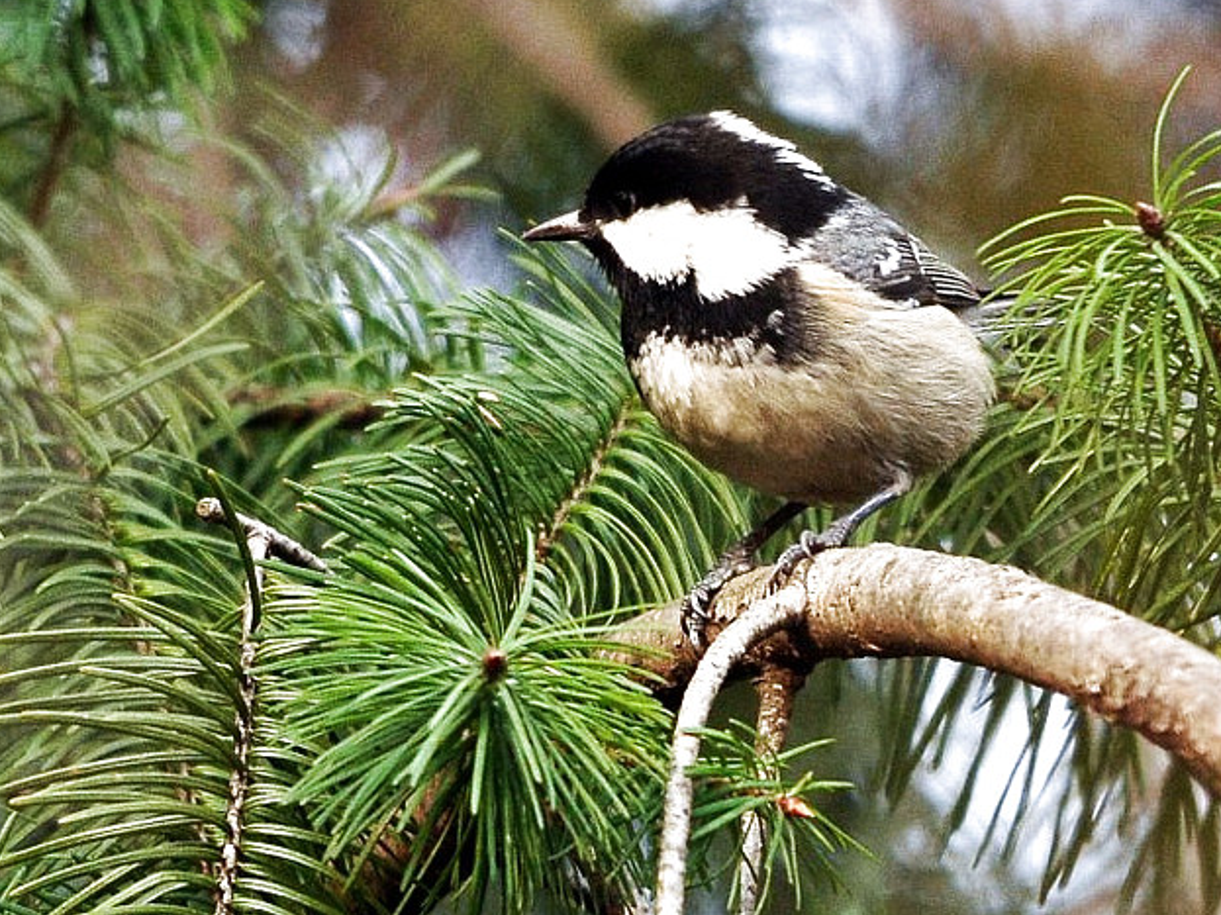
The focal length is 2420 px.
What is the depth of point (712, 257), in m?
0.316
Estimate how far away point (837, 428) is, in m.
0.302
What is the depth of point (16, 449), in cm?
26.5
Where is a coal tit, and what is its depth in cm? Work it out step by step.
Position in the image: (779, 328)
Edges: (634, 140), (908, 488)
Apparent size = √((908 - 634)² + (488 - 140)²) = 443 px
True size ≈ 5.7 cm
Distance from the camera = focal length · true size / apparent size = 2420 · 5.7 / 443 = 31.1 cm
